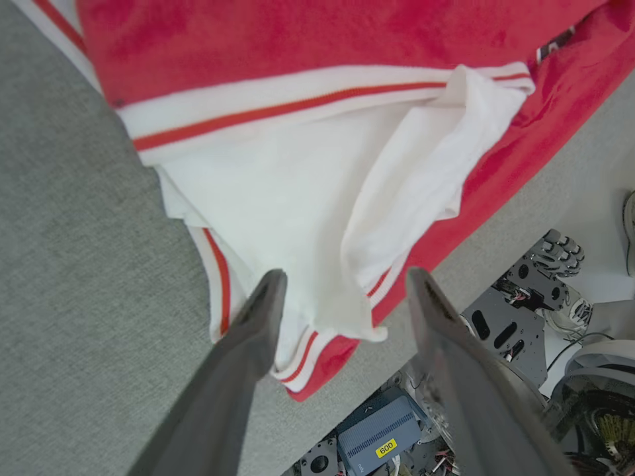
Operator: distance from camera to the white sleeve at (313, 199) (inches)?
Robot: around 5.5 inches
Operator: How far into the scene is the point at (613, 350), counting from the camera (inches)?
Robot: around 10.3 inches
Operator: Please tell me whether the point at (605, 367) or the point at (542, 196) is farther from the camera.
Robot: the point at (605, 367)
Operator: Which of the point at (32, 254) or the point at (560, 75) is the shorter distance from the camera?
Robot: the point at (32, 254)
Operator: What's the camera's distance to the point at (89, 70) (inches)?
Robot: around 4.4 inches
Operator: depth of the point at (190, 45)
In inches, please.
Robot: around 4.3 inches
